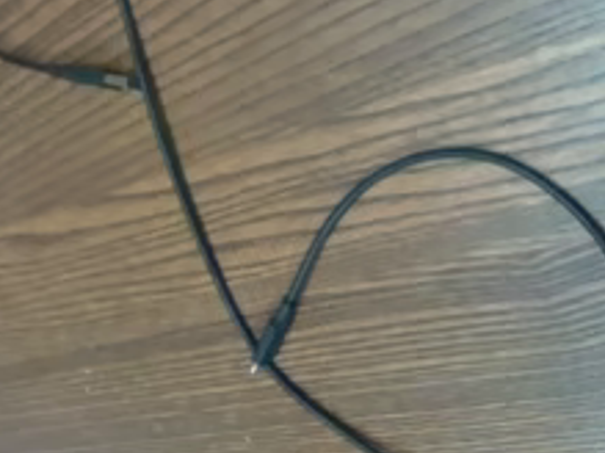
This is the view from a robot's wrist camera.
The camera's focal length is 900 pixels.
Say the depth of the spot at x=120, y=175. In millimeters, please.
437 millimeters.
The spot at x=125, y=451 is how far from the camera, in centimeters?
Looks like 48.6 centimeters.
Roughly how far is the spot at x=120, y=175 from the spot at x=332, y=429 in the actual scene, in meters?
Looks like 0.155 meters.
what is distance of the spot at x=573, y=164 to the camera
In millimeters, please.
It's about 324 millimeters away.
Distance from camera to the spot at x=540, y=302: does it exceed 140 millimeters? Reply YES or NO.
YES.
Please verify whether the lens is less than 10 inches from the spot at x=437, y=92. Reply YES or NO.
NO.
